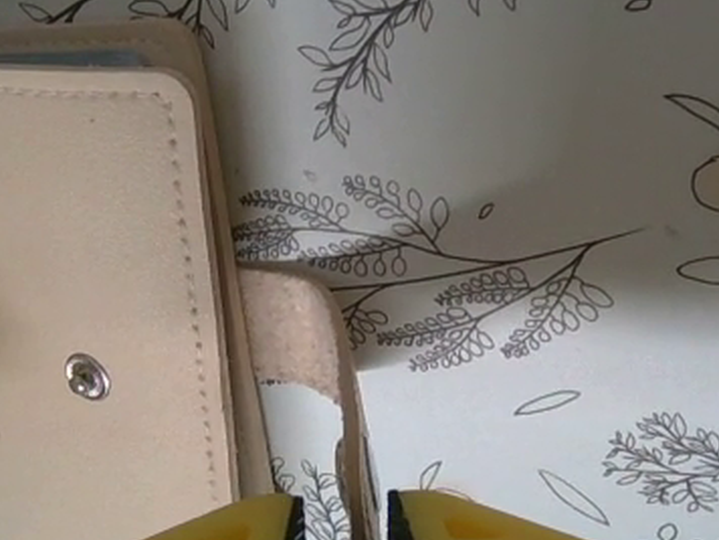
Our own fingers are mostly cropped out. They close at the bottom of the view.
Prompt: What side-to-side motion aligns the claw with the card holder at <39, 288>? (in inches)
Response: My estimate is 1.9 inches left.

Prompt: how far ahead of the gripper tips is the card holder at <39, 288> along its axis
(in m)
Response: 0.042 meters forward.

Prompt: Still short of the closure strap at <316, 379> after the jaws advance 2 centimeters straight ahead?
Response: Yes

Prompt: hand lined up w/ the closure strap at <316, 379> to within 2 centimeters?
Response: Yes

